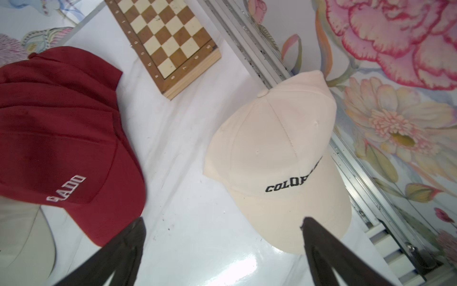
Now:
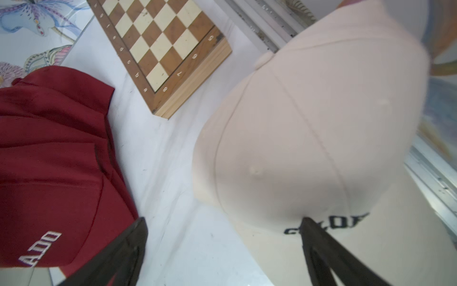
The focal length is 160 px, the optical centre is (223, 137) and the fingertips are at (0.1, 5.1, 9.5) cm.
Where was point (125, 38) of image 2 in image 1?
[139, 34]
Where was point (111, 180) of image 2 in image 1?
[122, 142]
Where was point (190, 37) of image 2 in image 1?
[193, 43]
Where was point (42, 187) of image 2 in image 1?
[72, 141]
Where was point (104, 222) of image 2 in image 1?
[117, 173]
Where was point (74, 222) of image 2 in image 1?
[95, 170]
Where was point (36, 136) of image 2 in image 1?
[69, 102]
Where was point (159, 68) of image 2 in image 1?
[168, 62]
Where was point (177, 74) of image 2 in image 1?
[183, 68]
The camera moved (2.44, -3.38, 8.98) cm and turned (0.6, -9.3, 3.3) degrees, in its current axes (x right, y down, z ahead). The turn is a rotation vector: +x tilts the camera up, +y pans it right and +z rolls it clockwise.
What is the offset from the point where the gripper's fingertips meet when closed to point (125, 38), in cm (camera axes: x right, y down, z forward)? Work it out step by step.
Match in image 1: (139, 34)
Lens distortion: small
Corrected for the turn = (139, 34) rotated by (-0.6, 9.3, -3.3) degrees = (165, 47)
Disparity in x = 165 − 125 = 40 px
Pixels from centre = 165 − 223 = -58 px
Depth = (focal length × move right − pixels from centre × move ahead) ÷ disparity = (160 × 2.44 − (-58) × 8.98) ÷ 40 = (390.4 − (-520.84)) ÷ 40 = 911.24 ÷ 40 = 22.8 cm
Right of the camera ≈ -14.0 cm
Down from the camera ≈ -13.1 cm
From the fingertips = (right, down, depth) − fingertips = (-14.0, -13.1, 22.8) − (0.1, 5.1, 9.5) = (-14.1, -18.2, 13.3) cm
If I closed now, would that point be between the fingertips? no
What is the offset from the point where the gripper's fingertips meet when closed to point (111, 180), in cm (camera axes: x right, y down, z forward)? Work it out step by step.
Match in image 1: (122, 142)
Lens distortion: small
Corrected for the turn = (122, 142) rotated by (-0.6, 9.3, -3.3) degrees = (156, 148)
Disparity in x = 156 − 111 = 45 px
Pixels from centre = 156 − 223 = -67 px
Depth = (focal length × move right − pixels from centre × move ahead) ÷ disparity = (160 × 2.44 − (-67) × 8.98) ÷ 45 = (390.4 − (-601.66)) ÷ 45 = 992.06 ÷ 45 = 22.0 cm
Right of the camera ≈ -15.4 cm
Down from the camera ≈ 5.5 cm
From the fingertips = (right, down, depth) − fingertips = (-15.4, 5.5, 22.0) − (0.1, 5.1, 9.5) = (-15.5, 0.4, 12.5) cm
If I closed now, would that point be between the fingertips? no
